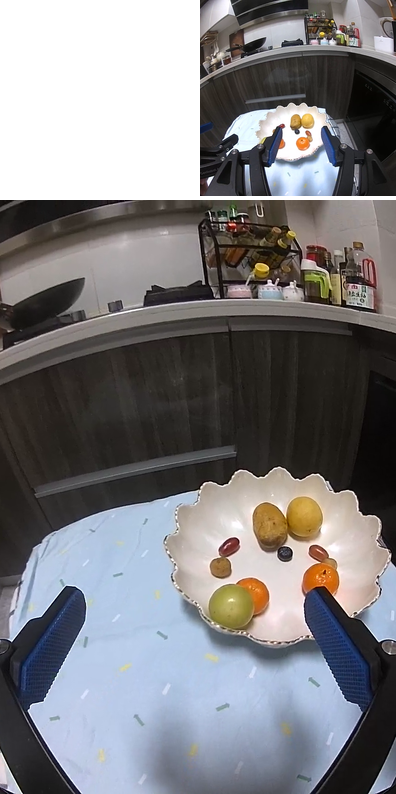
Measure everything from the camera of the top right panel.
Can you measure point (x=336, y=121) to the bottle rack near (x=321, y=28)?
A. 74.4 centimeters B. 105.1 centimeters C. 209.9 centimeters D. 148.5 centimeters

B

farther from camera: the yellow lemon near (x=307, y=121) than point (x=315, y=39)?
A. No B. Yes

A

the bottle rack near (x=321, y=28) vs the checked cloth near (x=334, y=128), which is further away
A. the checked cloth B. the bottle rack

B

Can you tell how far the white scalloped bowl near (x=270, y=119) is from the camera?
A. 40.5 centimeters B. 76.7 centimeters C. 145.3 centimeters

A

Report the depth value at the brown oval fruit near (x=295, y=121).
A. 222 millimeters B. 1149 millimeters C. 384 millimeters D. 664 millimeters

C

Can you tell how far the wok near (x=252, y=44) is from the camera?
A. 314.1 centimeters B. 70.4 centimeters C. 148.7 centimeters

B

